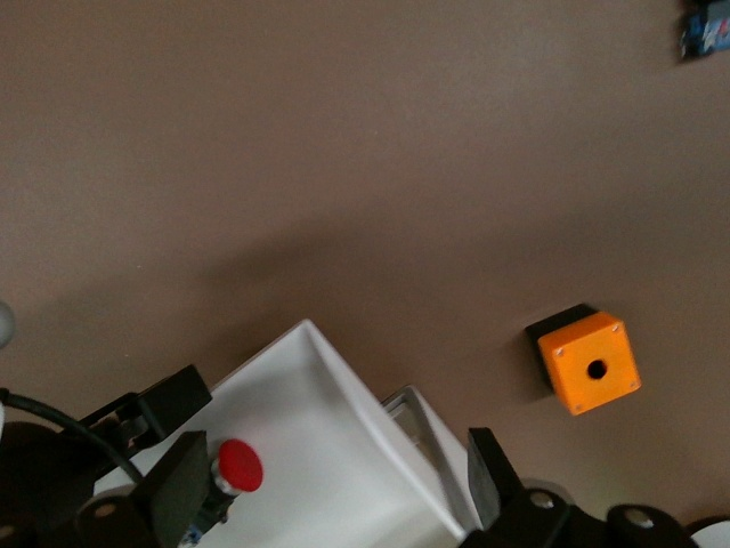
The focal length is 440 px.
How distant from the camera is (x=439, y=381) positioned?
485 mm

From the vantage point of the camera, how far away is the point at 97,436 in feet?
0.828

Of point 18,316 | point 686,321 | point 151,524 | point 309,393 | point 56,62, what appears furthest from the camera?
point 686,321

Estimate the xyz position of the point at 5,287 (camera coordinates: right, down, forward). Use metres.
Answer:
(-0.352, 0.011, 0.424)

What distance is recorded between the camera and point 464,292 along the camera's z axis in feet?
1.515

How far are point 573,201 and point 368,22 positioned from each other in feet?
0.862

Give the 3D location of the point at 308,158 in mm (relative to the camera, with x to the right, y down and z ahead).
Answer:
(-56, -111, 418)

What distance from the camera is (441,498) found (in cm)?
27.4

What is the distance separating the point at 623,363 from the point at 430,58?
0.345 metres

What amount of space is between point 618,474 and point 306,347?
45.1cm

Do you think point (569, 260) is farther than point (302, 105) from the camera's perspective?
Yes

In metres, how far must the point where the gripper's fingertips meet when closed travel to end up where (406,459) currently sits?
0.126

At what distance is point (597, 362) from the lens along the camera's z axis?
1.431ft

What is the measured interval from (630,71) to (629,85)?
0.040 ft

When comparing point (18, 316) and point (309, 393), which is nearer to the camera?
point (309, 393)

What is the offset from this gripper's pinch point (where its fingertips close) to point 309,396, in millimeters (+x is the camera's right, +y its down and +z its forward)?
(-34, 34, 178)

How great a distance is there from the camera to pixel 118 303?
1.432 ft

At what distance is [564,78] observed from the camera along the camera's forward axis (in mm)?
417

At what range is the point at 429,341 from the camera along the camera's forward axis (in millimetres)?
472

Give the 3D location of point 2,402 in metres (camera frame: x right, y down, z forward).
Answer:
(-0.192, 0.067, 0.230)

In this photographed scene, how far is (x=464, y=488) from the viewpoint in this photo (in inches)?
12.01

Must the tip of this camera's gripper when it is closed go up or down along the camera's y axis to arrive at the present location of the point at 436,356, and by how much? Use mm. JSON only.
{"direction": "down", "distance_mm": 28}

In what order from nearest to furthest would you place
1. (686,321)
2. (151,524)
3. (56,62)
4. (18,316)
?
(151,524)
(56,62)
(18,316)
(686,321)

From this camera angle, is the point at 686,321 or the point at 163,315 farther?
the point at 686,321

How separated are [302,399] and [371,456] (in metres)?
0.075

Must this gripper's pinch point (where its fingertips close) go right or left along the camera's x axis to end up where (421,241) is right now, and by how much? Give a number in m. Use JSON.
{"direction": "right", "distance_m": 0.065}

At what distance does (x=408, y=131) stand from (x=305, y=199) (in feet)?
0.387
